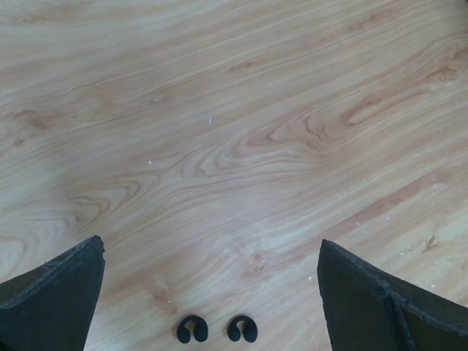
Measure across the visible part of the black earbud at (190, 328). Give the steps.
Physical span ≈ 2.6 cm
Edges: (178, 330), (208, 327)
Apparent span = √((208 − 178)² + (330 − 327)²) = 30 px
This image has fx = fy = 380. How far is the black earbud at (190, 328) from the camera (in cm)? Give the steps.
Depth = focal length × physical span / apparent span = 380 × 2.6 / 30 = 32.9 cm
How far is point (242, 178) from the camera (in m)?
0.346
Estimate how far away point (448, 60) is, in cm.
40.6
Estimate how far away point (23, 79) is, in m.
0.298
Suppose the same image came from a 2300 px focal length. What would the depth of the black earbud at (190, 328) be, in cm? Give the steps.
Depth = focal length × physical span / apparent span = 2300 × 2.6 / 30 = 199.3 cm
